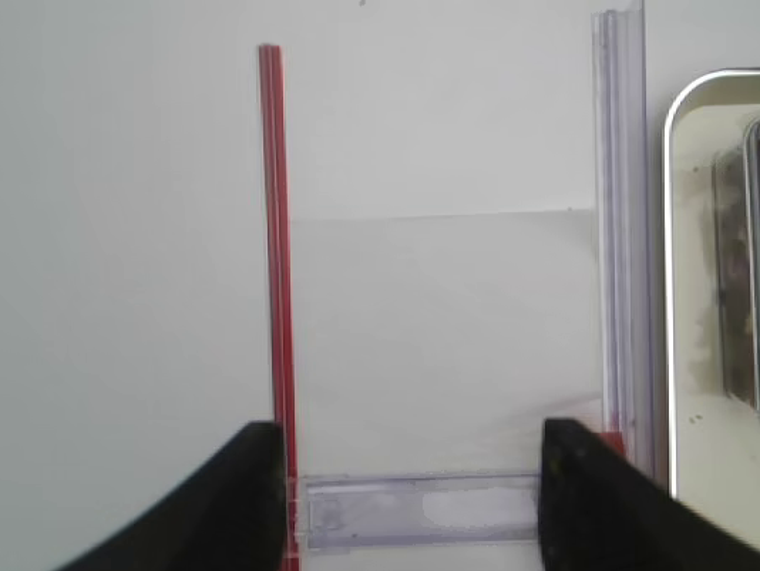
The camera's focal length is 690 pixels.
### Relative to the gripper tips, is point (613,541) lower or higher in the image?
lower

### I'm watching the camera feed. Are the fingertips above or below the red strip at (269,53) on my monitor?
below

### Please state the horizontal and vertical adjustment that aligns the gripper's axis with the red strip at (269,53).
left: 0.066 m; up: 0.061 m

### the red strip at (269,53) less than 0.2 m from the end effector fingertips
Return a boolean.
false

